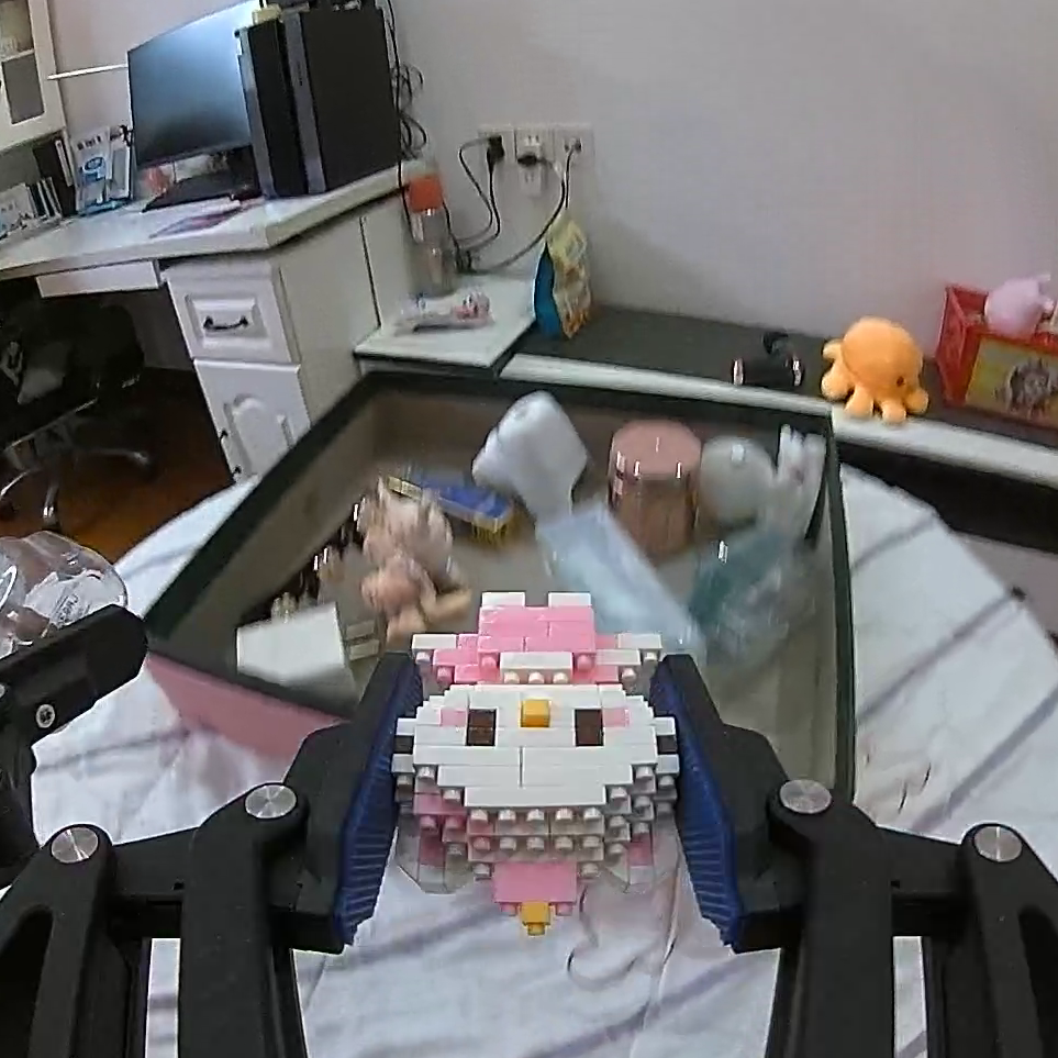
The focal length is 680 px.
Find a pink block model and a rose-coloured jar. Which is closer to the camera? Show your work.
Pink block model: at (516, 879), depth ≈ 8.8 cm
Rose-coloured jar: at (656, 458), depth ≈ 31.4 cm
Depths: 8.8 < 31.4
Closer to the camera: pink block model
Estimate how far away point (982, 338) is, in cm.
92.9
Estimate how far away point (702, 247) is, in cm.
125.2
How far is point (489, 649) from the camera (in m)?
0.11
